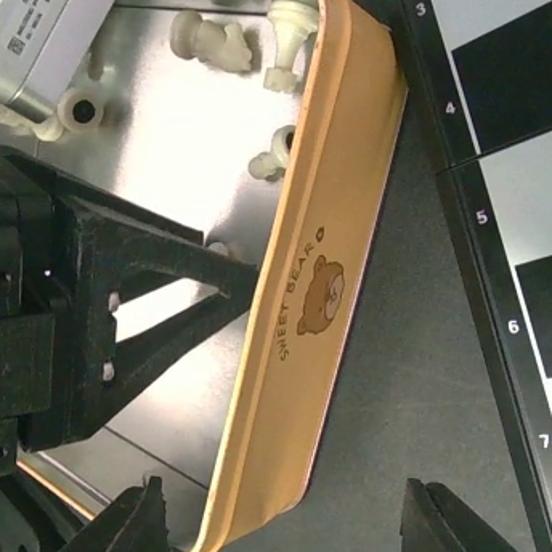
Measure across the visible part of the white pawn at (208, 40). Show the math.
Physical size ≈ 3.0 cm
Edges: (172, 30), (251, 52)
Apparent size = √((251 - 172)² + (52 - 30)²) = 82 px
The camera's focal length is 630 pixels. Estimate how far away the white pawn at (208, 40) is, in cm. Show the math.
Depth = focal length × physical size / apparent size = 630 × 3.0 / 82 = 23.0 cm
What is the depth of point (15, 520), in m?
0.314
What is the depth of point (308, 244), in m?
0.182
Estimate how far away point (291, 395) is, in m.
0.201
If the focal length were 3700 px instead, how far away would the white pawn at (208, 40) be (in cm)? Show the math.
Depth = focal length × physical size / apparent size = 3700 × 3.0 / 82 = 135.4 cm
